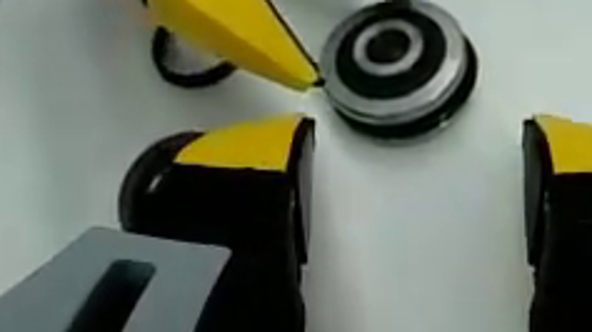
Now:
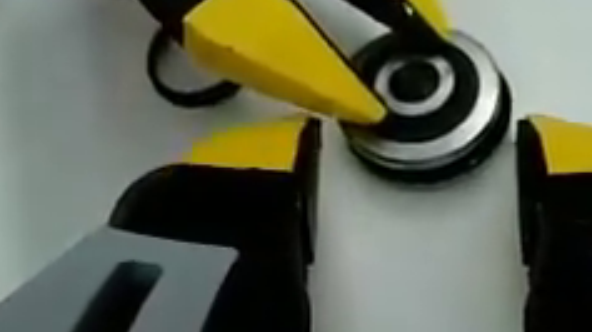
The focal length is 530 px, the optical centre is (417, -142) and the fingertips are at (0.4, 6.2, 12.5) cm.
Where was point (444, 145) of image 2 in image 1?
[414, 101]
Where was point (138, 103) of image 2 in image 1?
[143, 85]
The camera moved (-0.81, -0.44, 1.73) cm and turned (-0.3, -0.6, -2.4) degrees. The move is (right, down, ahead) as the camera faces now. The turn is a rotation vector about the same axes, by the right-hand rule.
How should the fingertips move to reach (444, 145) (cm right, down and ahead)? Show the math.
Match in image 1: (414, 101)
Lens distortion: too large to triangulate
Estimated depth ≈ 10.8 cm
Right of the camera ≈ 0.6 cm
Down from the camera ≈ 6.5 cm
From the fingertips = (right, down, depth) - fingertips = (0.6, 6.5, 10.8) - (0.4, 6.2, 12.5) = (0.2, 0.3, -1.7) cm
Is that point where the fingertips would close? yes
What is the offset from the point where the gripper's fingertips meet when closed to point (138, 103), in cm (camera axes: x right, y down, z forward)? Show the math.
Match in image 1: (143, 85)
Lens distortion: too large to triangulate
Estimated depth ≈ 14.3 cm
Right of the camera ≈ -9.2 cm
Down from the camera ≈ 8.0 cm
From the fingertips = (right, down, depth) - fingertips = (-9.2, 8.0, 14.3) - (0.4, 6.2, 12.5) = (-9.6, 1.8, 1.8) cm
Is that point where the fingertips would close? no
